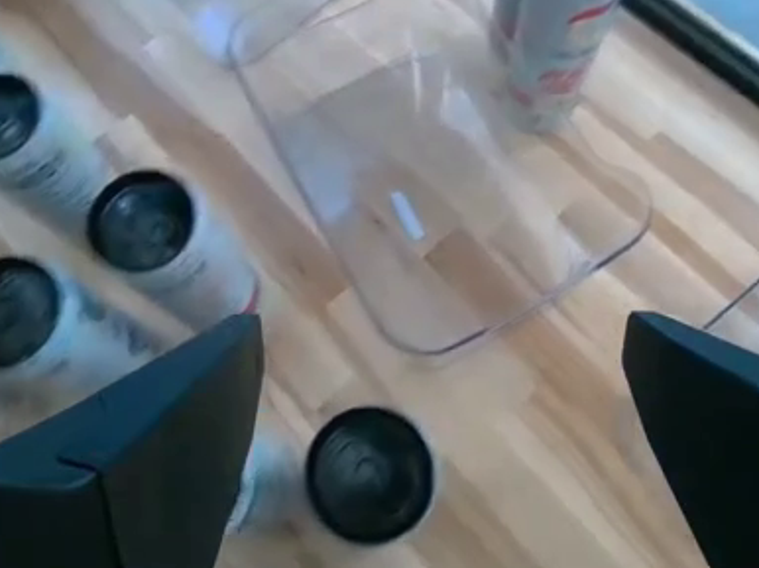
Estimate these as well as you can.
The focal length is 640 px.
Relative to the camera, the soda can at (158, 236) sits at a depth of 12.0 in.
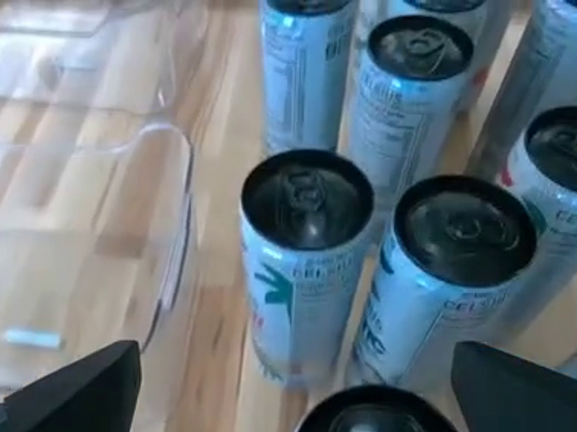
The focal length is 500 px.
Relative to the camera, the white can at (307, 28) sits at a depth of 10.9 in.
